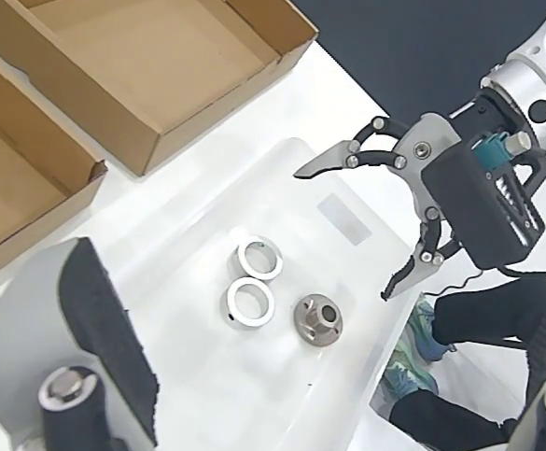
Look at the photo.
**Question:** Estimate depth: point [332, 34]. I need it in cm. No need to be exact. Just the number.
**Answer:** 124

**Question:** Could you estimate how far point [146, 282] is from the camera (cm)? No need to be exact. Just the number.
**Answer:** 40

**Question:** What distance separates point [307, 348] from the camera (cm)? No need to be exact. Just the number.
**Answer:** 45

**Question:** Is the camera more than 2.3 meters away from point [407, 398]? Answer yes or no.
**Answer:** no

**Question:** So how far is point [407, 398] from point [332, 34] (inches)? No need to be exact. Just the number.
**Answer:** 41

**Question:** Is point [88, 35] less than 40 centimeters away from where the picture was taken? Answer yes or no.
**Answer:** no

